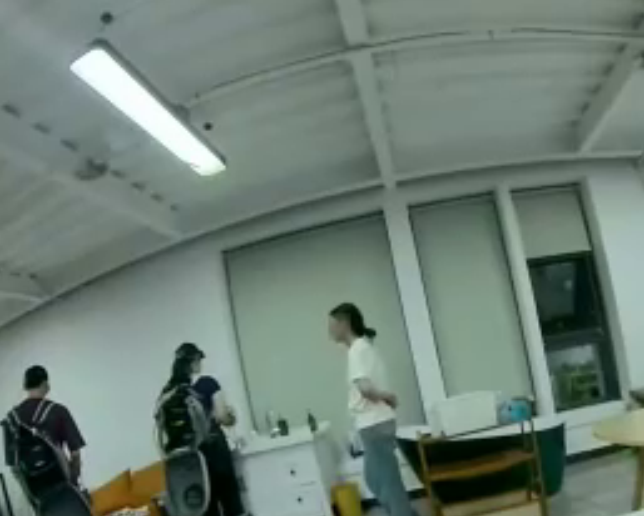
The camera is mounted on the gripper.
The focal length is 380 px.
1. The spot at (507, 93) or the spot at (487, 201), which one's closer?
The spot at (507, 93).
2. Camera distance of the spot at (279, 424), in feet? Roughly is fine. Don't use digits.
Ten feet.
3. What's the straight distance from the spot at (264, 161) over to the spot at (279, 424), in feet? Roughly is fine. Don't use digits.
Seven feet.
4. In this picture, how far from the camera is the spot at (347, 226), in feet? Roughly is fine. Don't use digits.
Eleven feet.
